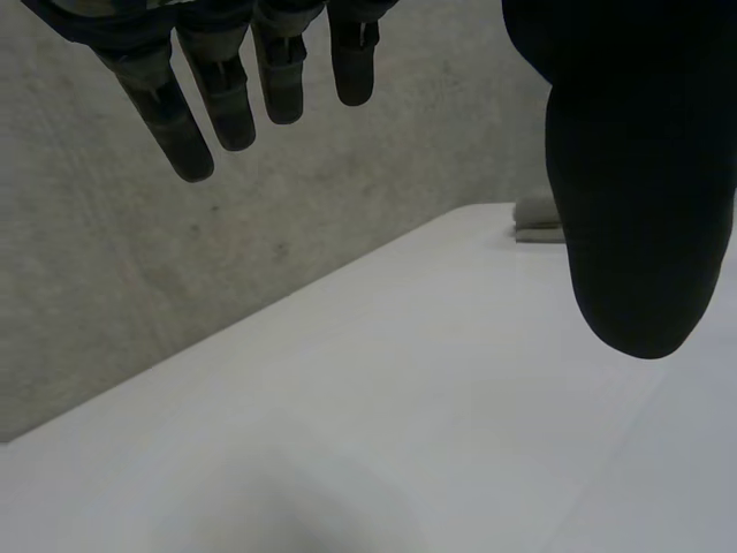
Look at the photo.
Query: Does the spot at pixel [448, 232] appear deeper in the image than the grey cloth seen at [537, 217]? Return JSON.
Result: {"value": true}
